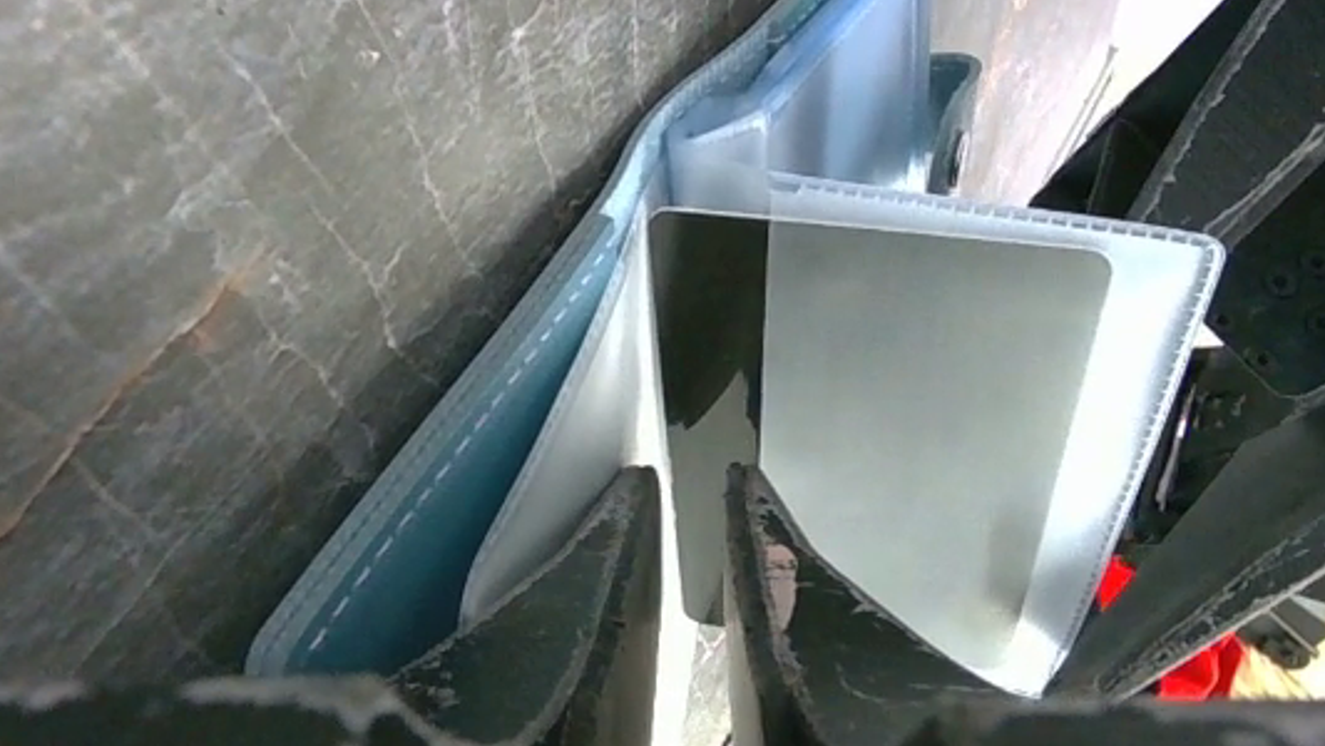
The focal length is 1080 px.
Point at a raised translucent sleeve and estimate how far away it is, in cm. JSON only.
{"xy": [948, 404], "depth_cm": 13.3}
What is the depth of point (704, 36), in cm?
13.9
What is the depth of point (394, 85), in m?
0.090
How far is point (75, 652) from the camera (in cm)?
7.6
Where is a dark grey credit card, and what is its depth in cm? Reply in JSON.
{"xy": [712, 356], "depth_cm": 13.6}
